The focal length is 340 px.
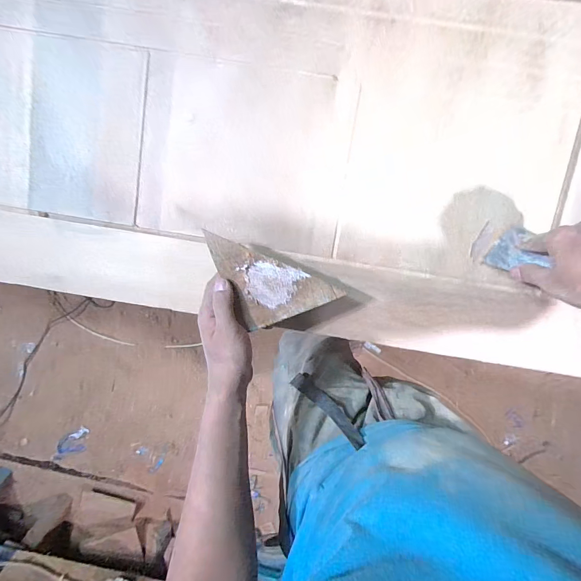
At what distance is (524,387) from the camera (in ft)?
4.91

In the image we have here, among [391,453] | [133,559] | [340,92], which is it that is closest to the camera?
[391,453]

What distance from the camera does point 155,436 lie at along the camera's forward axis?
4.782 feet

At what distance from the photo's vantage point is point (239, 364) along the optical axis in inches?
15.15

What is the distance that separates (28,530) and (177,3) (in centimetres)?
175.6

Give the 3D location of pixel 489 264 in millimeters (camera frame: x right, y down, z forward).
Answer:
(269, -35, 466)

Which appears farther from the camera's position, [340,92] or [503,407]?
[503,407]

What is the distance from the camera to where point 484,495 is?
271 mm

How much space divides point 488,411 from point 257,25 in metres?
1.62

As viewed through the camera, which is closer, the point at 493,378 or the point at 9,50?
the point at 9,50

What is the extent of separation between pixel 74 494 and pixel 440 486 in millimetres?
1635

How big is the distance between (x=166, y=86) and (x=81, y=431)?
1.53m

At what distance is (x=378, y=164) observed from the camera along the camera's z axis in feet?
1.51

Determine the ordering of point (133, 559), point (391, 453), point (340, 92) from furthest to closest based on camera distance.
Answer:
point (133, 559)
point (340, 92)
point (391, 453)

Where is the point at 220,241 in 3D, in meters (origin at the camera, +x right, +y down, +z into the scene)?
(-0.082, -0.058, 0.402)

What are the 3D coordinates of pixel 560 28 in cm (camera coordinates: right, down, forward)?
(33.3, -32.2, 42.4)

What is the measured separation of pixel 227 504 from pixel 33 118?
0.56m

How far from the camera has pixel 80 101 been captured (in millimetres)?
473

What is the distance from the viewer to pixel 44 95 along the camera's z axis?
476 mm

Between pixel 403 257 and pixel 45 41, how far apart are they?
1.849 feet

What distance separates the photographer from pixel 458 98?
17.54 inches

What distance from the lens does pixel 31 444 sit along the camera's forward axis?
1.45 metres

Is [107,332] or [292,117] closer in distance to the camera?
[292,117]
